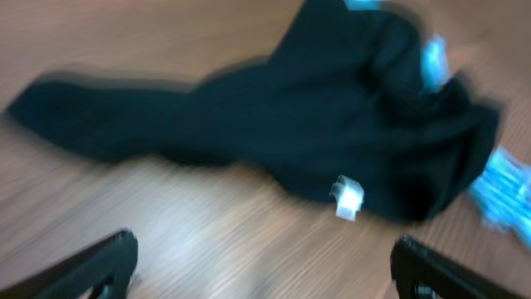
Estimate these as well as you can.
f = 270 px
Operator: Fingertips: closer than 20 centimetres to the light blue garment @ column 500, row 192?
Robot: no
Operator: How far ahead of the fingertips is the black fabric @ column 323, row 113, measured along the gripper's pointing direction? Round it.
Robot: around 28 centimetres
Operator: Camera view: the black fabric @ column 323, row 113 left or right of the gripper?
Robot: right
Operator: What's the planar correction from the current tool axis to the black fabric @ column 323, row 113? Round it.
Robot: right 8 centimetres, down 4 centimetres
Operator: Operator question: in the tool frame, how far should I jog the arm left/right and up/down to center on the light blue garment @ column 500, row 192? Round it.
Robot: right 33 centimetres, down 15 centimetres
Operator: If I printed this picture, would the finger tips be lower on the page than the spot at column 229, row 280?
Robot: no
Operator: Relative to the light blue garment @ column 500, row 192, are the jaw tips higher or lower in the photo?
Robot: lower
